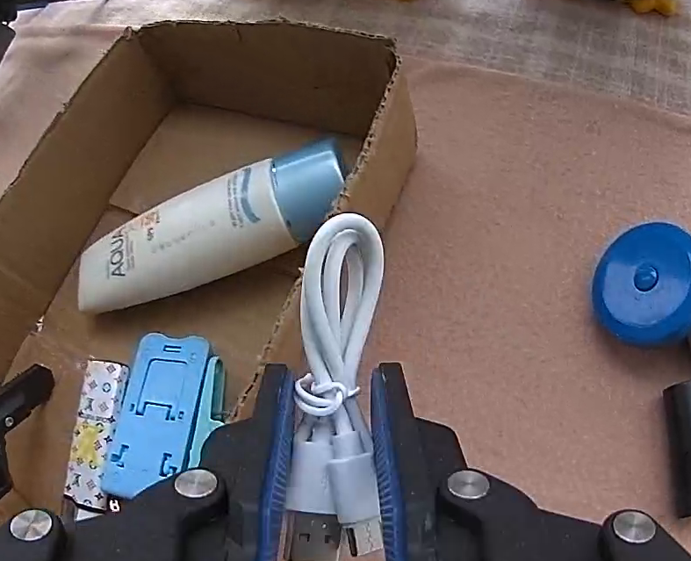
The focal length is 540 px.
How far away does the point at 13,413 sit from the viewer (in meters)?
0.207

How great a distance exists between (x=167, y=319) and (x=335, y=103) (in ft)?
0.430

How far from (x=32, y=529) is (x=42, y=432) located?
0.203 metres

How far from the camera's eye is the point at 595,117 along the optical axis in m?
0.243

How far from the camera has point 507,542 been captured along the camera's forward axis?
6.8cm

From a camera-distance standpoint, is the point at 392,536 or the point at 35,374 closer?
the point at 392,536

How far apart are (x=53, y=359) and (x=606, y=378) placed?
0.848 ft

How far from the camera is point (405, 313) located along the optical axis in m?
0.226

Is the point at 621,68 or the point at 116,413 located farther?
the point at 621,68

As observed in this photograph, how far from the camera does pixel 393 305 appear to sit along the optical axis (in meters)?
0.229

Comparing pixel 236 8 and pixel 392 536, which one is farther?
pixel 236 8

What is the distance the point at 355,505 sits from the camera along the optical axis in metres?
0.102

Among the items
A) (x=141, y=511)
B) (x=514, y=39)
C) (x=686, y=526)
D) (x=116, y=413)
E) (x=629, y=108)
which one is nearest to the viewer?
(x=141, y=511)

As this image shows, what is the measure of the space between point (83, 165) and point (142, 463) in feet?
0.524

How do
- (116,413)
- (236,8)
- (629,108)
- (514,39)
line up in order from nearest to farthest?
(116,413) < (629,108) < (514,39) < (236,8)

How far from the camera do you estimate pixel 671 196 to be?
217 mm

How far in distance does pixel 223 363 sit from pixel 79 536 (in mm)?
161

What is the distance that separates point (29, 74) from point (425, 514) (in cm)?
47.0

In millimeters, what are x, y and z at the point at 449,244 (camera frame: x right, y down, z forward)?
(46, -15, 234)

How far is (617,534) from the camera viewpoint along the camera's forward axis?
0.067 metres

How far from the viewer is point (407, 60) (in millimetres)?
285

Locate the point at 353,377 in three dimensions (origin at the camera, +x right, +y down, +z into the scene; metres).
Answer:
(0.002, 0.021, 0.115)

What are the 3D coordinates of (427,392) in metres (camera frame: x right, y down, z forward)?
(0.032, 0.045, 0.210)
